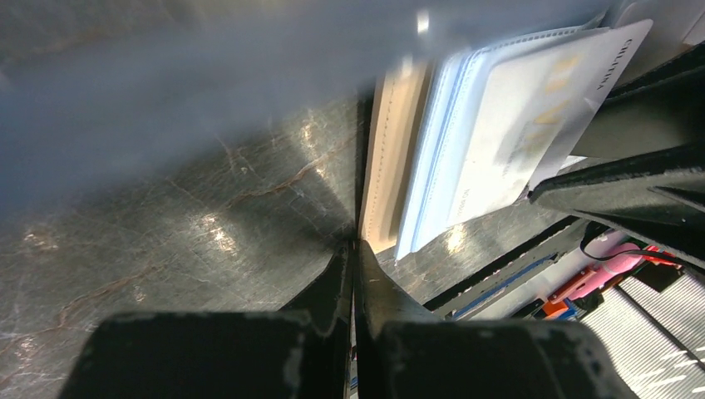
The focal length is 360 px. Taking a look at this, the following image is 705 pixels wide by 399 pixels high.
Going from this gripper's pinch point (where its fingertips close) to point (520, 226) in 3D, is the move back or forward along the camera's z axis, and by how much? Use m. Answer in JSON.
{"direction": "forward", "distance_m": 0.118}

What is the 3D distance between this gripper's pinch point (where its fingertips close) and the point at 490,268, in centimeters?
21.8

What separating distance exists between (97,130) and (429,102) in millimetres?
78

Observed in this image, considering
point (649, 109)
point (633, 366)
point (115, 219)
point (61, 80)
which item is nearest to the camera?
point (61, 80)

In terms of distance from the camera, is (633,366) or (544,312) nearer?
(544,312)

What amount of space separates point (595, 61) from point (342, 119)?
90mm

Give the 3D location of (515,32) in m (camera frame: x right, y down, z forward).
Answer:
(0.045, -0.048, 0.102)

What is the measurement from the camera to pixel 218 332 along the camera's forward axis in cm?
3.2

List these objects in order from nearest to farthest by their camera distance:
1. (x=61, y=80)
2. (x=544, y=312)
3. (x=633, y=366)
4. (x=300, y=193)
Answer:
(x=61, y=80), (x=300, y=193), (x=544, y=312), (x=633, y=366)

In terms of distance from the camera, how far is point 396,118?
101 millimetres

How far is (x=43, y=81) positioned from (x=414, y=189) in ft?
0.320

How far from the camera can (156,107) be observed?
7.1 centimetres

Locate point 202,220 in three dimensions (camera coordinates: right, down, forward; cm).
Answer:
(-4.3, 0.5, 9.9)

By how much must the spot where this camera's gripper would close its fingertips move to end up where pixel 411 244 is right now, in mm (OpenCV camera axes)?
(25, 1, 8)

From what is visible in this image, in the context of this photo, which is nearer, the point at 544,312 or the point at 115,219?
the point at 115,219

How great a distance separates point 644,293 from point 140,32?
467.1 centimetres

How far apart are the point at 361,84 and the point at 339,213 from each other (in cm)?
5.2

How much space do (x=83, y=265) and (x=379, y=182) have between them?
8.4 cm

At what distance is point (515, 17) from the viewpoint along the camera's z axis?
0.099 m

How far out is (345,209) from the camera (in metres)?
0.131

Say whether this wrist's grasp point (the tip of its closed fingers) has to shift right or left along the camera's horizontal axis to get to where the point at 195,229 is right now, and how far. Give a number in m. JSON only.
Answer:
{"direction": "left", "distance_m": 0.043}

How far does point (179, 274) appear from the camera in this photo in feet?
0.361

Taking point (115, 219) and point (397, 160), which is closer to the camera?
point (115, 219)

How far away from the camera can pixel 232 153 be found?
8.8 cm

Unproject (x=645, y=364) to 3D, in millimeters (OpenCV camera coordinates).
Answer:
(2779, 1581, 3453)

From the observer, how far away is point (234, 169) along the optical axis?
92 mm

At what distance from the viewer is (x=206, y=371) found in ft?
0.099
